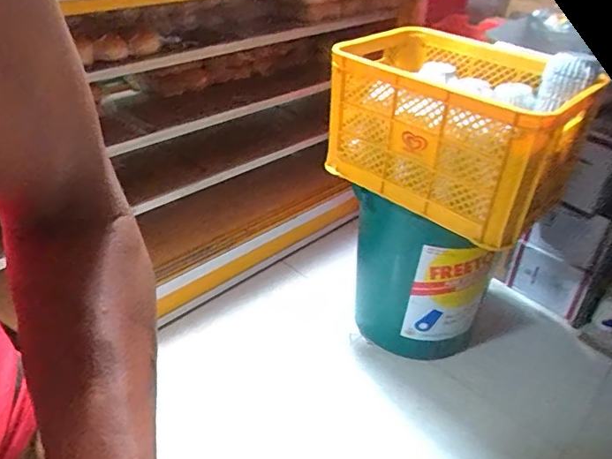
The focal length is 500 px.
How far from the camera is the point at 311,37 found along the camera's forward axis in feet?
4.828

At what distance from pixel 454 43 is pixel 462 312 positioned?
657mm

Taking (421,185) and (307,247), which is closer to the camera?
(421,185)

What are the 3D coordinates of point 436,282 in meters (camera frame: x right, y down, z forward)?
(0.322, 0.132, 1.231)

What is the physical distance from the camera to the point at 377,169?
1.120 m

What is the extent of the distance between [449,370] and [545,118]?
2.663 ft

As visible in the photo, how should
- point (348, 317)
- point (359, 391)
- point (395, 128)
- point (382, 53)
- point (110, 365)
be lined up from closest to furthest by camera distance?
point (110, 365) → point (395, 128) → point (382, 53) → point (359, 391) → point (348, 317)

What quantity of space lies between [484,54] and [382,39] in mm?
233

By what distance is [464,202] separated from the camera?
3.272 ft

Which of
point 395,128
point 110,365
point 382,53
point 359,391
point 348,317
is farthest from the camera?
point 348,317

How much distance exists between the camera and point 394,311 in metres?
1.601

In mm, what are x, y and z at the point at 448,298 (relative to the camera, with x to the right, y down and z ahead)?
(354, 173, 1244)

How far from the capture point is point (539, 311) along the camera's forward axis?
1556 millimetres

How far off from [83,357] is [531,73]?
1163 millimetres

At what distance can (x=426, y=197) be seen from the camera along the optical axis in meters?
1.056

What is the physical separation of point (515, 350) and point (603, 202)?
0.489 meters

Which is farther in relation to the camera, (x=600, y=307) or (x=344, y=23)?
(x=344, y=23)

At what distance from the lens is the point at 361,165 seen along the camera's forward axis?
115.5 centimetres

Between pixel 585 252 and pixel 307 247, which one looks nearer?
pixel 585 252

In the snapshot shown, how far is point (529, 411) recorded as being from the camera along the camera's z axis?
4.334ft

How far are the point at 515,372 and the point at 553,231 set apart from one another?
422 millimetres

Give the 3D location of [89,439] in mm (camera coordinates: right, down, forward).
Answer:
(-109, 106, 253)

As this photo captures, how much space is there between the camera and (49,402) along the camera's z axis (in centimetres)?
27.4
